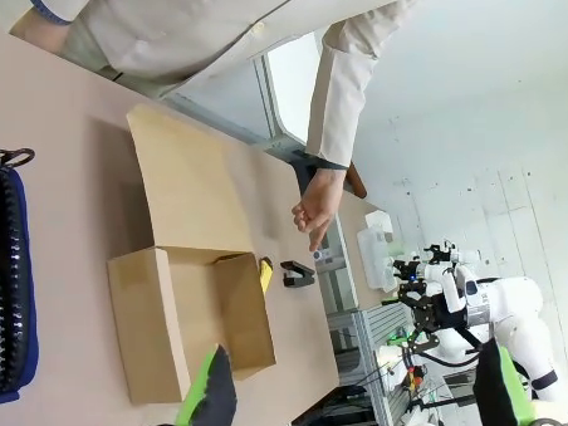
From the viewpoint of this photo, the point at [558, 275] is 286 centimetres away.
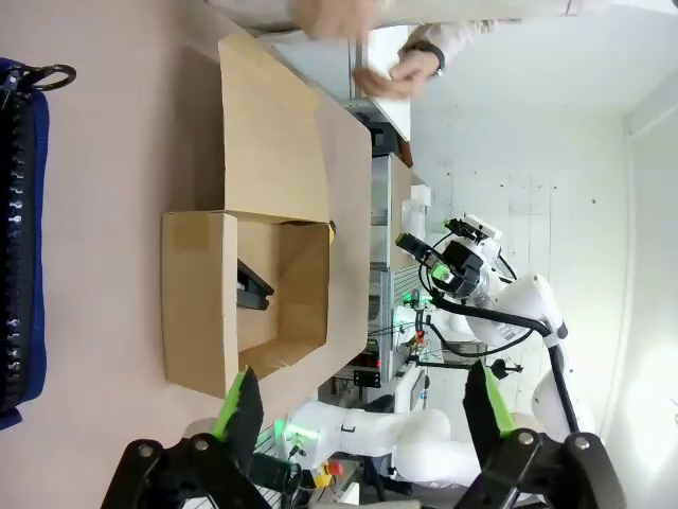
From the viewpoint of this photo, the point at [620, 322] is 268 centimetres away.
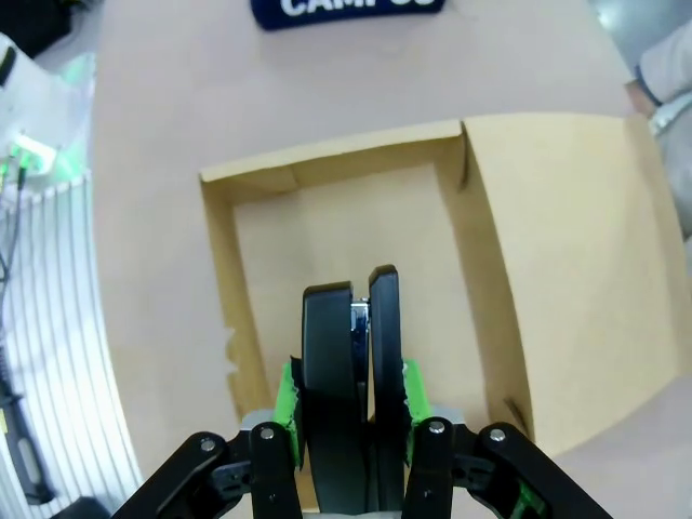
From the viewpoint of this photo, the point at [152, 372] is 31 centimetres away.
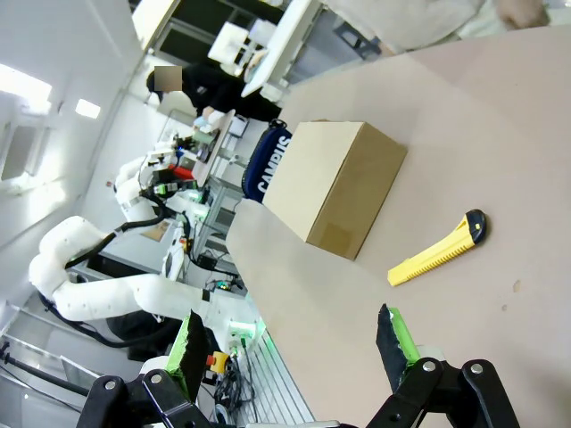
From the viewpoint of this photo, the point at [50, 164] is 310 centimetres away.
